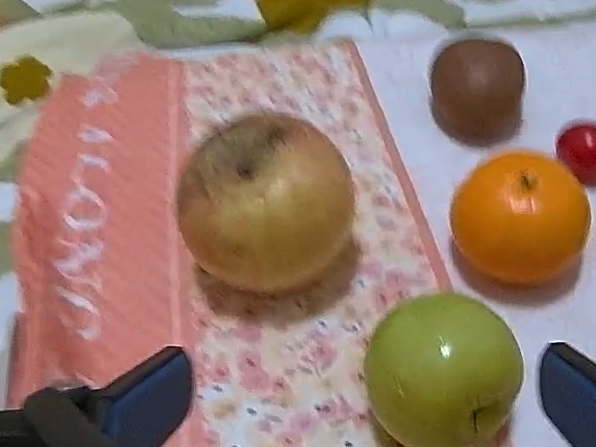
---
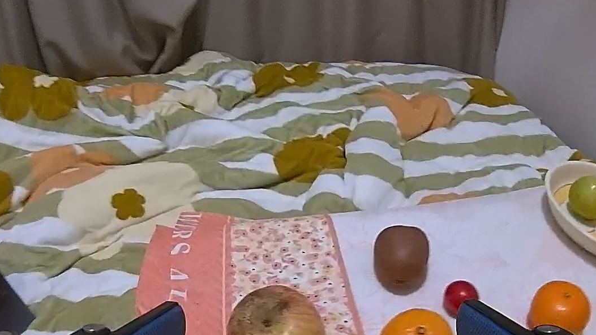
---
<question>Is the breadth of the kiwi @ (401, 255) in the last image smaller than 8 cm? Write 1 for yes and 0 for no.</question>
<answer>1</answer>
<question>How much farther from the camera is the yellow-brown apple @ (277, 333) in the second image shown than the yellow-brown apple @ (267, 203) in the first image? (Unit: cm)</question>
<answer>4.9 cm</answer>
